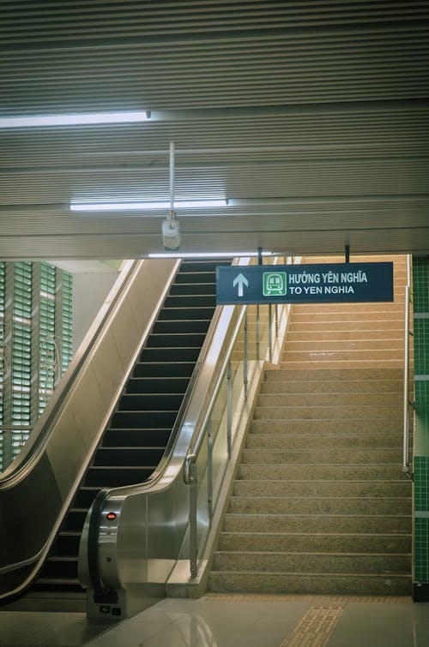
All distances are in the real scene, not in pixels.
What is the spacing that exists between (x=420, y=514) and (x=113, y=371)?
188 inches

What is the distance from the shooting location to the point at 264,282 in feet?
28.8

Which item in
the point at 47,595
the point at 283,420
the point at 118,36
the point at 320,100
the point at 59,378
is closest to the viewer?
the point at 118,36

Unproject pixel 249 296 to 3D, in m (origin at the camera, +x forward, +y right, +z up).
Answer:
(8.84, 0.34, 0.27)

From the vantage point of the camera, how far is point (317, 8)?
13.4 ft

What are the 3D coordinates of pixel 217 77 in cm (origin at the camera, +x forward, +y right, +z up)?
(487, 2, 134)

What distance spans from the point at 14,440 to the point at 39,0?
7.05m

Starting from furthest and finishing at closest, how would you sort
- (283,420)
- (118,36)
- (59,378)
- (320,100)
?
1. (59,378)
2. (283,420)
3. (320,100)
4. (118,36)

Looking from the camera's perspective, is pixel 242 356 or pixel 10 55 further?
pixel 242 356

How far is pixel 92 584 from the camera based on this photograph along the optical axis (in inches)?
286

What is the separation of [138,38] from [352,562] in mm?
6026

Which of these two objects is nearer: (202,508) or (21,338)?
(202,508)

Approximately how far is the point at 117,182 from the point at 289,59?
8.68 ft

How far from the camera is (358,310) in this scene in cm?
1445

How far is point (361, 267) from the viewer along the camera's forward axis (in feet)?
28.3

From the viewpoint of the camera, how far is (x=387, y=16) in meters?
4.18

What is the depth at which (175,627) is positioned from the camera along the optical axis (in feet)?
22.9

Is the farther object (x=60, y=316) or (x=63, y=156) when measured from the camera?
(x=60, y=316)

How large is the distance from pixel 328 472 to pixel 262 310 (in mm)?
3115

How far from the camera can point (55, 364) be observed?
558 inches

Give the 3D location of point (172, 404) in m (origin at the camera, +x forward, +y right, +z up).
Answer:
(11.60, -0.55, -1.06)

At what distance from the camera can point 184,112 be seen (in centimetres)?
539

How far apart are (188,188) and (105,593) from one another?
3.38 m
